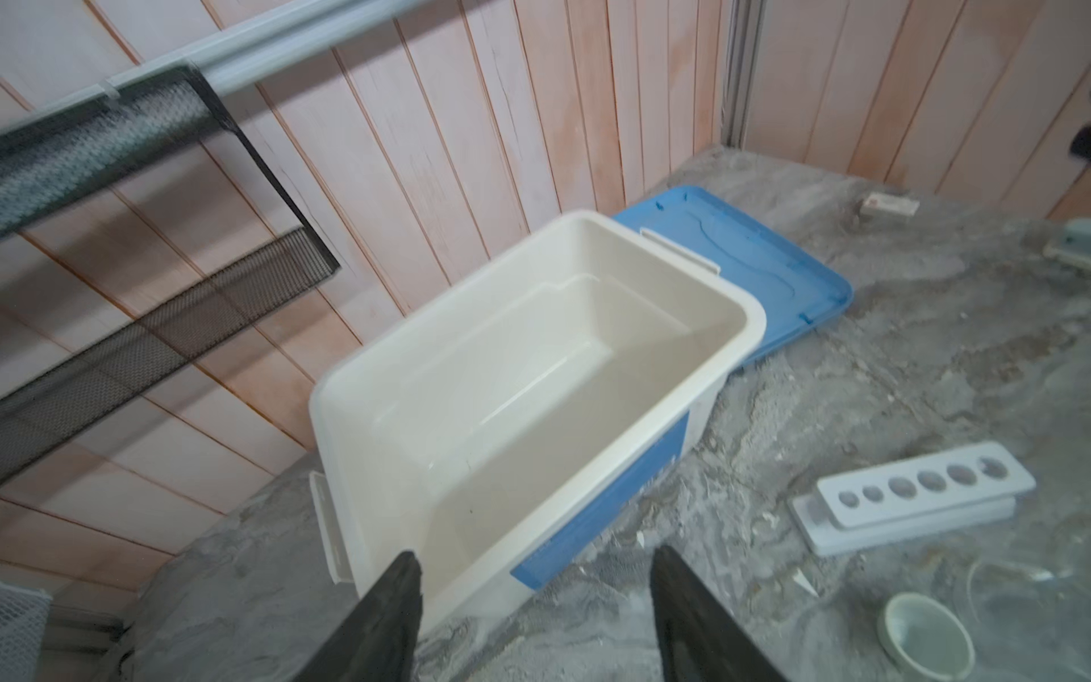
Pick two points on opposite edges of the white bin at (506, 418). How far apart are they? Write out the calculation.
Real size: about 32.5 cm
Edge pixels: (347, 555), (688, 260)
Size in pixels = sqrt((688 - 347)^2 + (555 - 260)^2) = 451 px
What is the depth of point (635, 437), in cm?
24.1
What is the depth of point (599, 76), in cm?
54.1
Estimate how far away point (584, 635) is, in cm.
33.1
